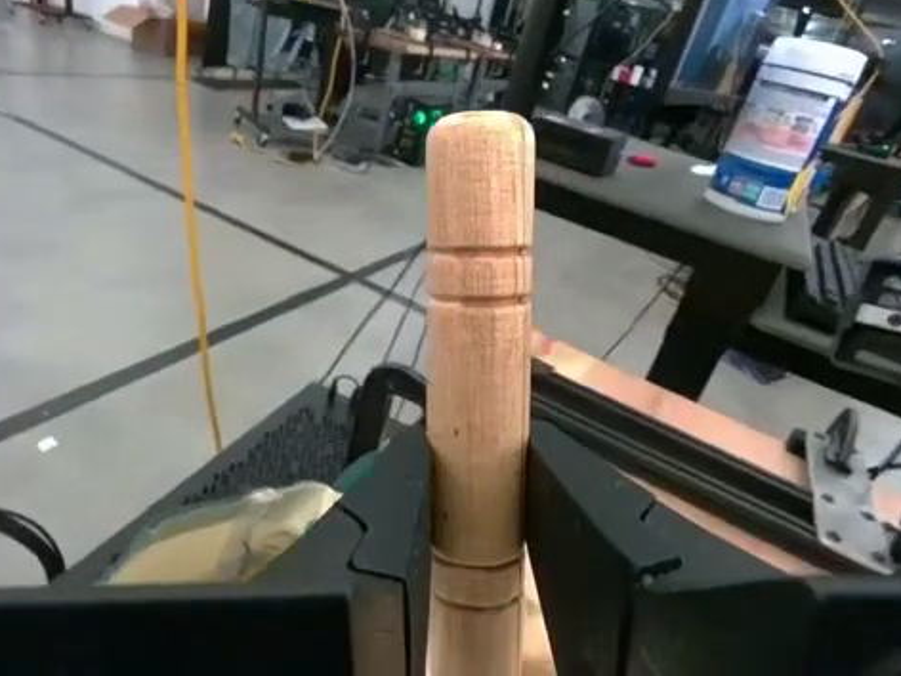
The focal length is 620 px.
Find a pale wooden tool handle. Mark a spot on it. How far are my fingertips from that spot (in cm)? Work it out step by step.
Where the fingertips would meet: pixel (466, 446), depth ≈ 11.0 cm
Pale wooden tool handle: pixel (478, 142), depth ≈ 8.8 cm
Ahead = object depth − fingertip depth = 8.8 − 11.0 = -2.2 cm
Right of the fingertips ≈ 0.0 cm
Down from the fingertips ≈ -4.7 cm
Straight-line distance = √(ahead² + right² + down²) = √((-2.2)² + 0.0² + (-4.7)²) = 5.2 cm
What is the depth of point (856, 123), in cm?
288.9
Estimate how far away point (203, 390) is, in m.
1.862
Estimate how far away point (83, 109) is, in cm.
404.8
